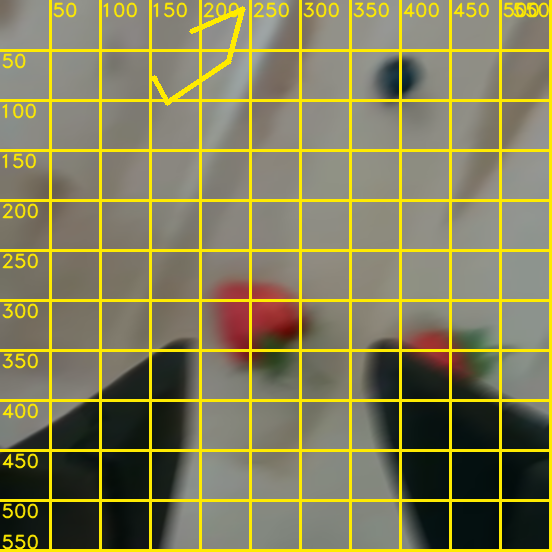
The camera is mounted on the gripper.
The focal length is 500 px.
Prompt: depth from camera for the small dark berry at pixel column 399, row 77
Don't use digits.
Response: twenty-one centimetres

